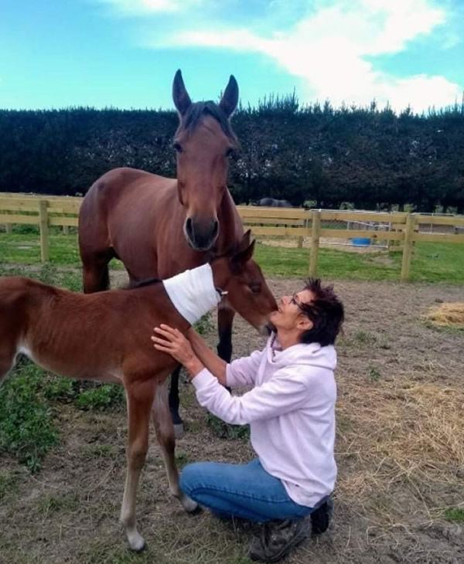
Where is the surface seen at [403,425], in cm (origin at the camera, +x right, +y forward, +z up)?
(125, 376, -105)

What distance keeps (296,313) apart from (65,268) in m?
7.70

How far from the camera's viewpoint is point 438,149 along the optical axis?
2359 centimetres

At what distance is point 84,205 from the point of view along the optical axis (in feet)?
17.4

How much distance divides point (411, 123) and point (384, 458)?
77.1 ft

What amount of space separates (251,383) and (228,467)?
19.6 inches

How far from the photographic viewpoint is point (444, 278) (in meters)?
10.0

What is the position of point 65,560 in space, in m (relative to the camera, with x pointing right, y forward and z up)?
(-0.74, 2.29, -1.24)

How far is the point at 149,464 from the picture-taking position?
3139 millimetres

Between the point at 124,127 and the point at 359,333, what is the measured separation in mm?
20418

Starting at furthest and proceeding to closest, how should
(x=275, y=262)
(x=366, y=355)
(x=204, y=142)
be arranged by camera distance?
(x=275, y=262)
(x=366, y=355)
(x=204, y=142)

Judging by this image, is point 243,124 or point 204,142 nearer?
point 204,142

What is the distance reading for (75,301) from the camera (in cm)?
261

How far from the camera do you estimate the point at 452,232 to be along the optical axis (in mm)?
20109

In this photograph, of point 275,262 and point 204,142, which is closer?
point 204,142

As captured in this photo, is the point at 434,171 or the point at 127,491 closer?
the point at 127,491

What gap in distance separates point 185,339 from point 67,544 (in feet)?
3.59

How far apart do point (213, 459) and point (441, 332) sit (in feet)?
13.5

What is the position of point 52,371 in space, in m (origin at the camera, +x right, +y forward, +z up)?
(-0.91, 2.62, -0.45)

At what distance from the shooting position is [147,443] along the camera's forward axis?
8.08 feet

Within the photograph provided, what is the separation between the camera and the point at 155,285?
8.57 feet

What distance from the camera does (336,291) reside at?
844 cm

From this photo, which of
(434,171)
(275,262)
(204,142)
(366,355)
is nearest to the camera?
(204,142)
